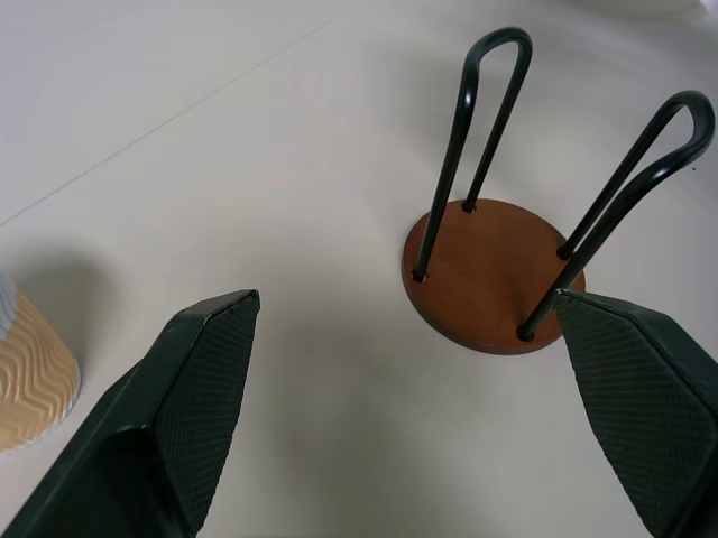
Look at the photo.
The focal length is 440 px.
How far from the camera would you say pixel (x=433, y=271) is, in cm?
24.6 centimetres
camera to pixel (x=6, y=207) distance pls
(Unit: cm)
27.9 centimetres
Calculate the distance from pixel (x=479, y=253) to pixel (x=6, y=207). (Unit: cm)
29.8 centimetres
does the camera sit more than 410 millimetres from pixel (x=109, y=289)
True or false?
false
